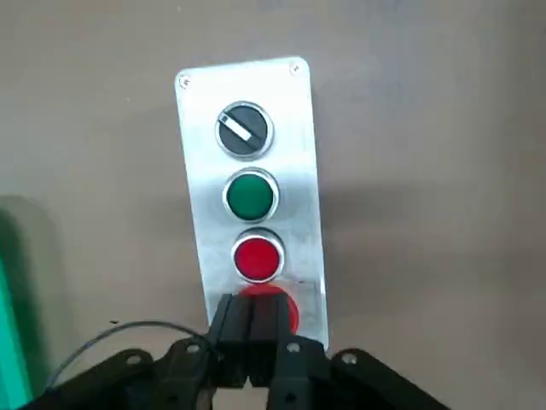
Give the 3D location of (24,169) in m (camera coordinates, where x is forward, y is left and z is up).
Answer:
(0.257, 0.197, 0.031)

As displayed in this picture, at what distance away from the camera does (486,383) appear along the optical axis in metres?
0.27

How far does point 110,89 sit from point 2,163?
10.8cm

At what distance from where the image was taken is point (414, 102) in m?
0.23

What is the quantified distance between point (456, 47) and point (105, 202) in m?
0.28

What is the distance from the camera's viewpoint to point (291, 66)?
16.7 centimetres

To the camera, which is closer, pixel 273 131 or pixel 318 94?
pixel 273 131

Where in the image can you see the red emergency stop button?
(293,315)

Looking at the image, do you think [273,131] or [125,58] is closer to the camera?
[273,131]

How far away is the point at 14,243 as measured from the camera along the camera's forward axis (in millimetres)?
269

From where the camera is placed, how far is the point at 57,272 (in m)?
0.27

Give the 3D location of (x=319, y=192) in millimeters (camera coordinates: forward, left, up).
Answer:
(246, -33, 12)

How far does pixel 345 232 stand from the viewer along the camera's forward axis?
0.25m

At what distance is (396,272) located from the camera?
0.25m

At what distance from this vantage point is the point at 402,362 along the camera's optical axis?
0.27m

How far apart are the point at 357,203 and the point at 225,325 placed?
0.498 ft

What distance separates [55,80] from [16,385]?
9.44 inches

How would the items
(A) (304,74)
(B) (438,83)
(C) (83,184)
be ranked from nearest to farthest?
(A) (304,74) → (B) (438,83) → (C) (83,184)
